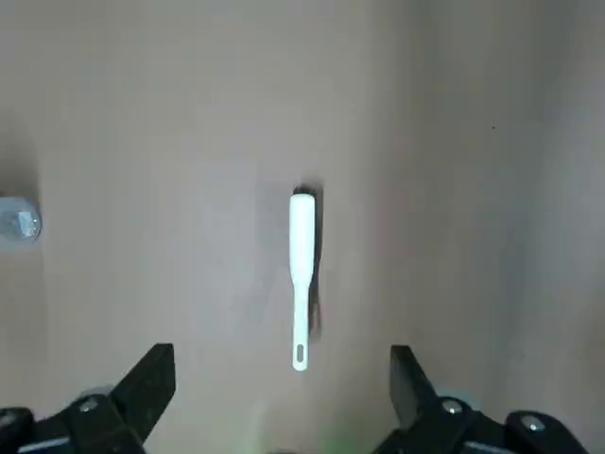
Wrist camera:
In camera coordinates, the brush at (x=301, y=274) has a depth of 0.58 m.
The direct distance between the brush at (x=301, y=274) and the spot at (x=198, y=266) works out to 0.19 m.
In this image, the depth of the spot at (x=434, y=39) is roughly 0.56 m.
